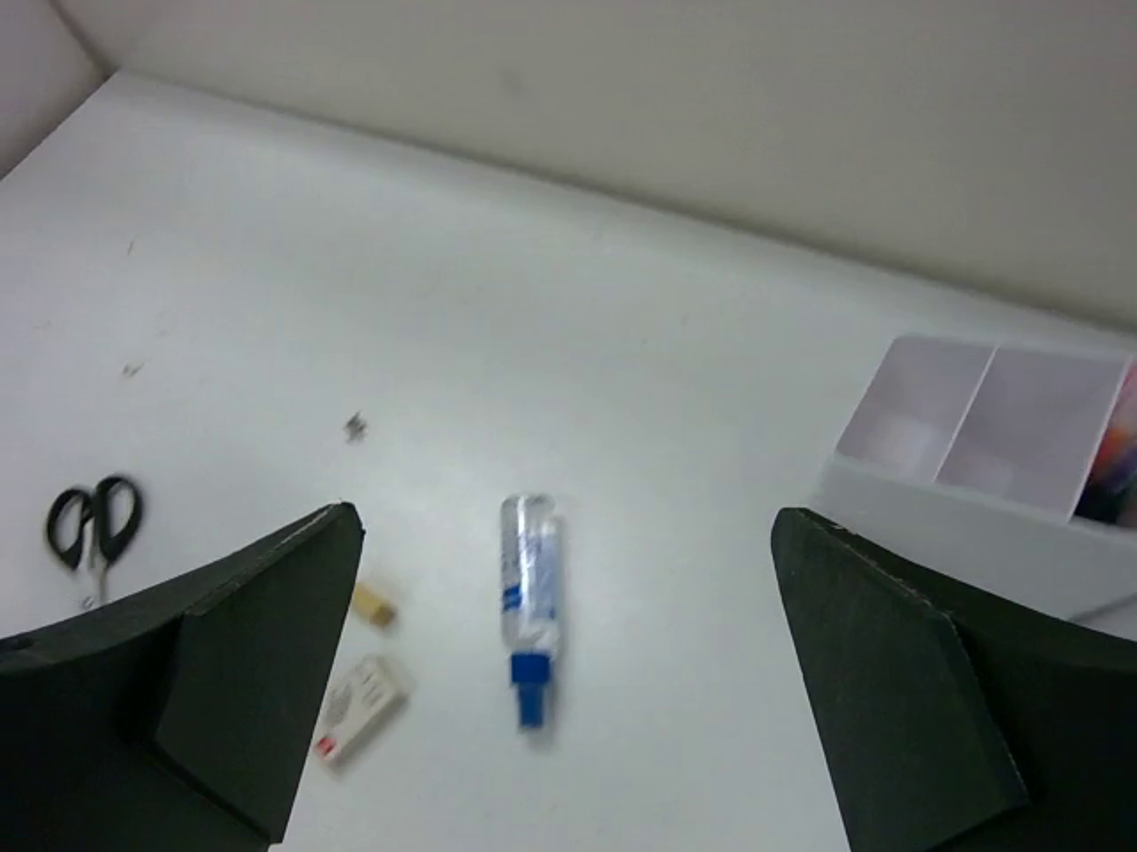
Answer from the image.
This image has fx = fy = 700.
**Please compute the straight-line distance between the blue-tipped tube at (x=530, y=604) and the white organiser at (x=995, y=444). [cm] Number only.**
28.1

**Along whichever side is longest, how long is the blue-tipped tube? [cm] Number only.**
13.4

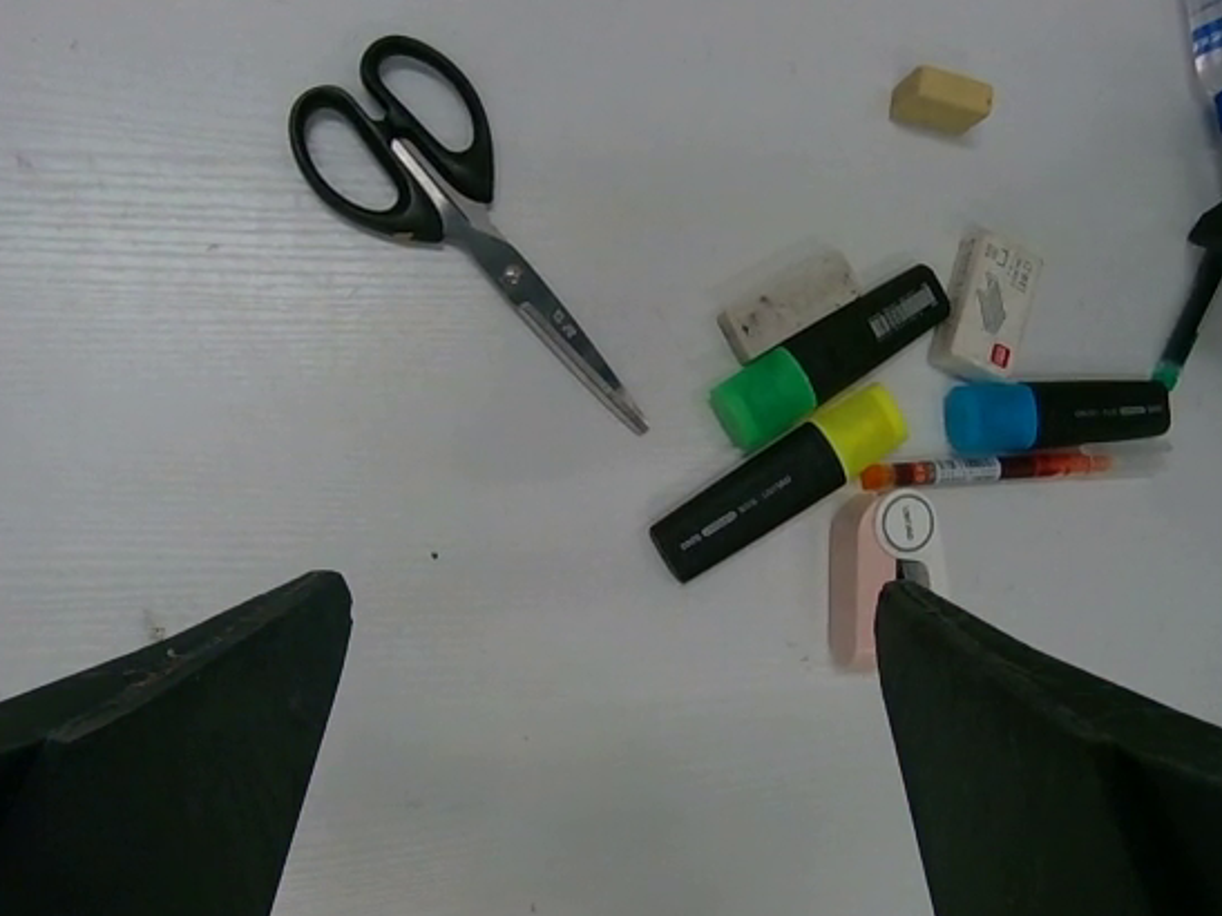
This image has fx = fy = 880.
**Please compute the straight-line distance between the scissors at (x=459, y=224) and the desk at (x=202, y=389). [cm] Number only.**
10.0

**Along whichever side is longest, how long is the beige eraser? [cm] Number only.**
3.7

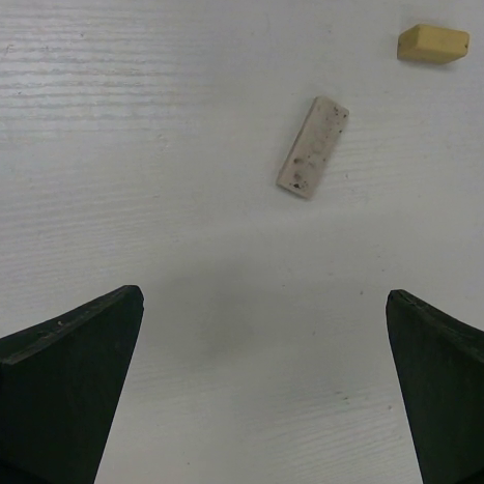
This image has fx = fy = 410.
**Please compute the straight-line distance between the speckled white eraser at (x=312, y=146) and the beige eraser at (x=433, y=44). [cm] Number only.**
8.5

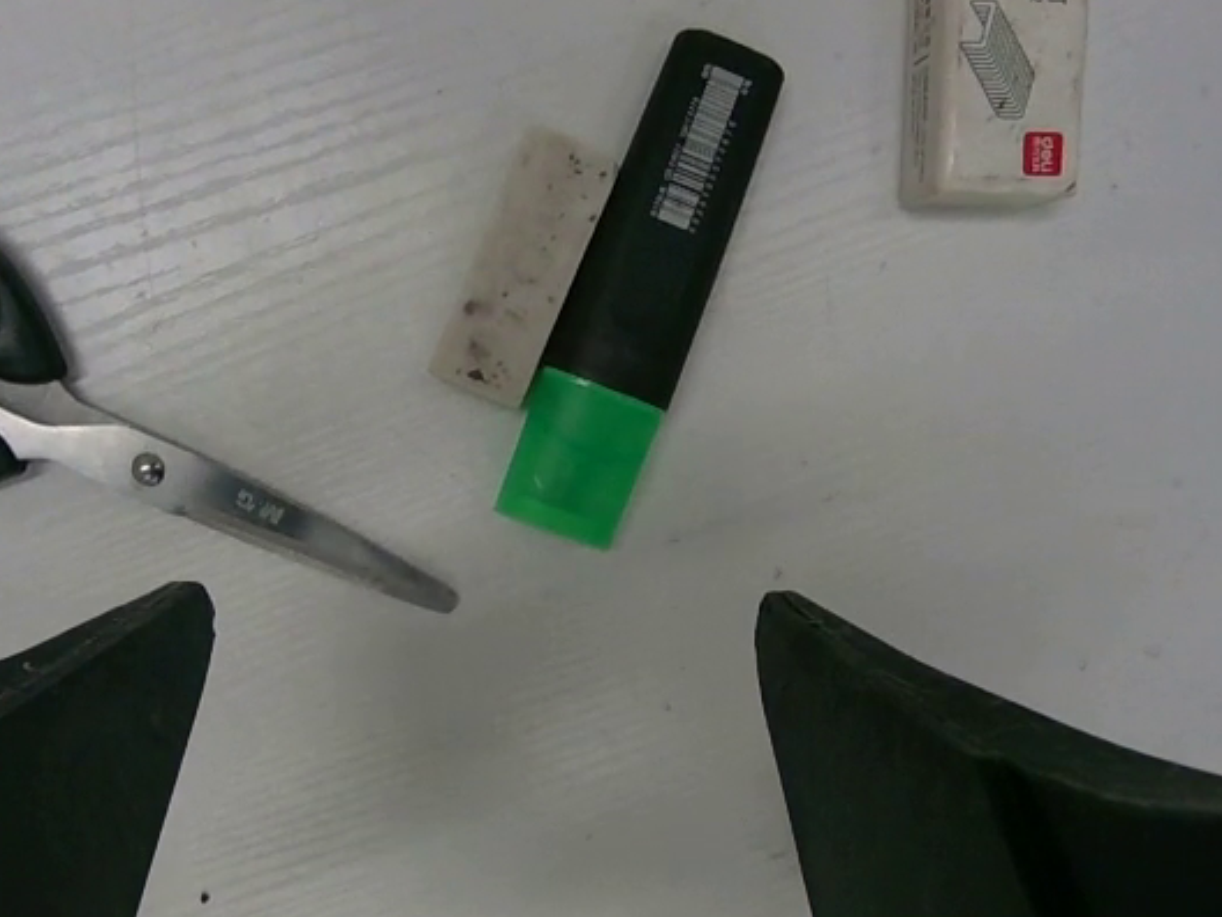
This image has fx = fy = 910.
**Please compute the straight-line distance between the black-handled steel scissors at (x=59, y=422) and the small white staple box at (x=996, y=59). [cm] Number only.**
20.3

